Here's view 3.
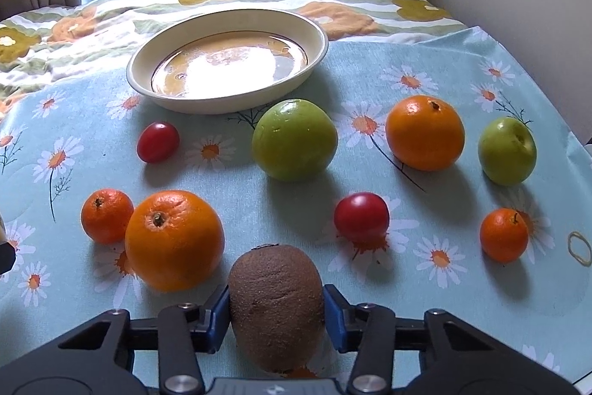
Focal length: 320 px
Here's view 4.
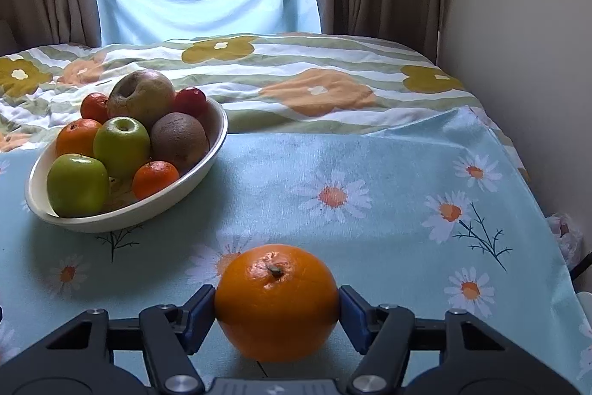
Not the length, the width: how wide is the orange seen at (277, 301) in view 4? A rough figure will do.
5 centimetres
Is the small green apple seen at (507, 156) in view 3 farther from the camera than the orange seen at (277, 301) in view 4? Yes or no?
Yes
